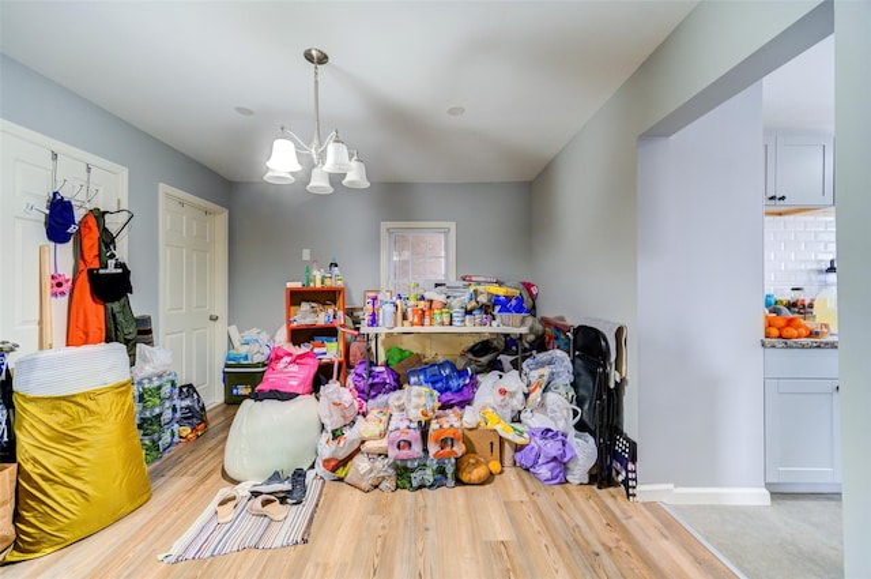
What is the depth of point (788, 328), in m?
2.031
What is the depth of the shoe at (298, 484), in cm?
200.2
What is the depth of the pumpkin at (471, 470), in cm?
215.4
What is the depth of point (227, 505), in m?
1.871
